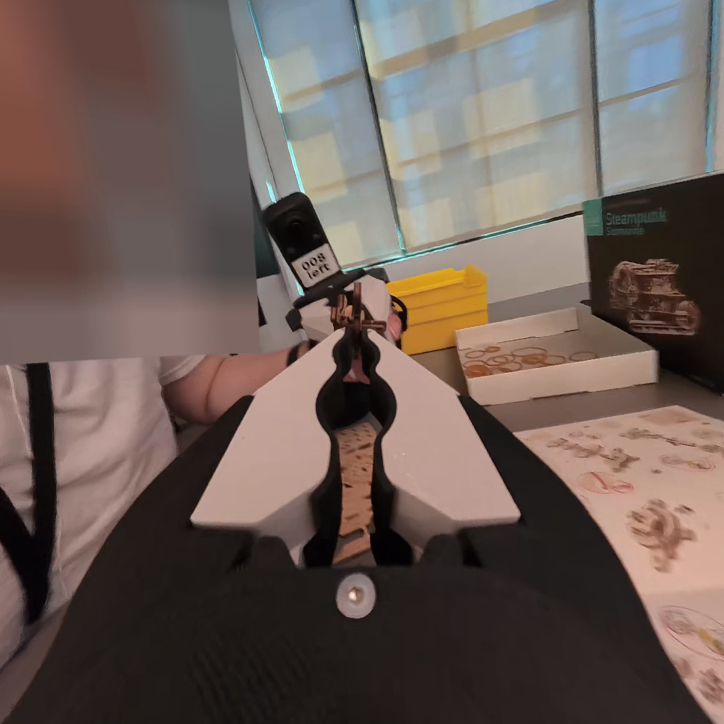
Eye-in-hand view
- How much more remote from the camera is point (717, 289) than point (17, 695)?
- ~64 mm
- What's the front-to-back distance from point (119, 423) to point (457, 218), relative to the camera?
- ~2464 mm
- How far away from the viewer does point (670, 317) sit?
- ~314 mm
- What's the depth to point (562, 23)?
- ~2321 mm
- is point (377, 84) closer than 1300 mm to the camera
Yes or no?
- no
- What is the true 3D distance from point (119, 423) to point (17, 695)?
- ~170 mm
